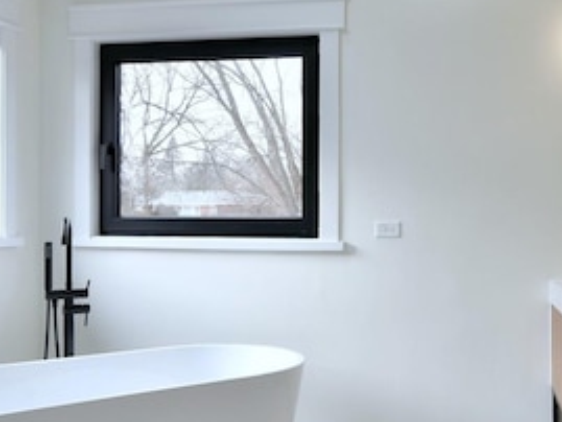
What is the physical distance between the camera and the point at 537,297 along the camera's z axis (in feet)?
10.2

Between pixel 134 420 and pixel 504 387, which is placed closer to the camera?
pixel 134 420

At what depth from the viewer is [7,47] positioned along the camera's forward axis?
356cm

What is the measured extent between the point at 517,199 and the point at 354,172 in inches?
30.1

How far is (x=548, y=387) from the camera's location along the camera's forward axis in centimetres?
310

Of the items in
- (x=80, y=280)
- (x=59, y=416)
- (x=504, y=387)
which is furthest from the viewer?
(x=80, y=280)

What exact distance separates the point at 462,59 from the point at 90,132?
1899 mm

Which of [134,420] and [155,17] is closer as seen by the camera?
[134,420]

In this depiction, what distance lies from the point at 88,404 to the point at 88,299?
1571 mm

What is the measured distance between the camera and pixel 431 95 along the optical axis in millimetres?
3251

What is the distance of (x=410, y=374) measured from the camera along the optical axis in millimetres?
3275

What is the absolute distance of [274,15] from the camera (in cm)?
343

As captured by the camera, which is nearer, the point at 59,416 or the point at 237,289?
the point at 59,416

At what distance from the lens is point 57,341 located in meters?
3.43

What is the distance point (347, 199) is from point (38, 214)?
5.31 ft

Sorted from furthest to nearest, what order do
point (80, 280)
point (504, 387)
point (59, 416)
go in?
point (80, 280)
point (504, 387)
point (59, 416)

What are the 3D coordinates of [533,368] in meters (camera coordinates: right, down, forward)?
(1.14, 0.71, 3.12)

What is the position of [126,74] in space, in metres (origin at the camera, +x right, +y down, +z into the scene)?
(-0.80, -0.71, 3.77)

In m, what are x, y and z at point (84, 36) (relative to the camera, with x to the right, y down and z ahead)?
(-0.99, -0.89, 3.71)

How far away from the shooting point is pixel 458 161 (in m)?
3.22

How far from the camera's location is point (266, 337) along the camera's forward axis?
347 cm

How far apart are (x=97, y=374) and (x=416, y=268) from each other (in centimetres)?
148

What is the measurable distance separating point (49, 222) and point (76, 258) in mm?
239
